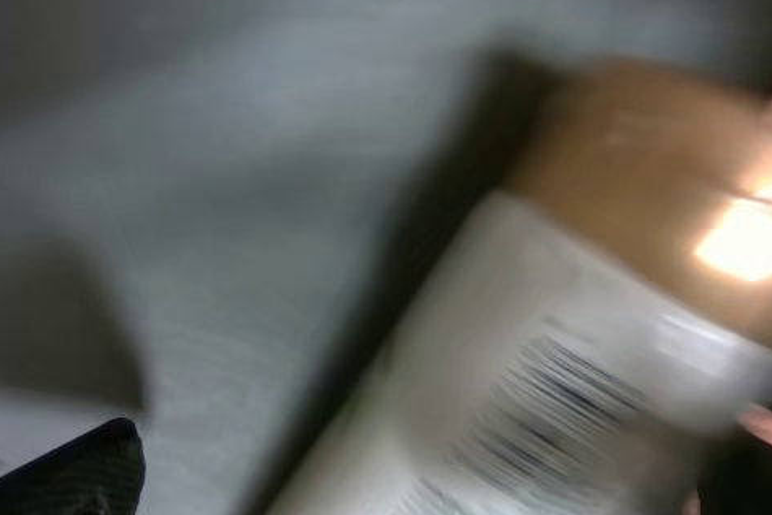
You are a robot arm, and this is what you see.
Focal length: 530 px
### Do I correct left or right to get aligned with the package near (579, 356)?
Right

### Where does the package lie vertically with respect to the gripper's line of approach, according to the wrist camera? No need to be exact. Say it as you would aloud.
One inch up

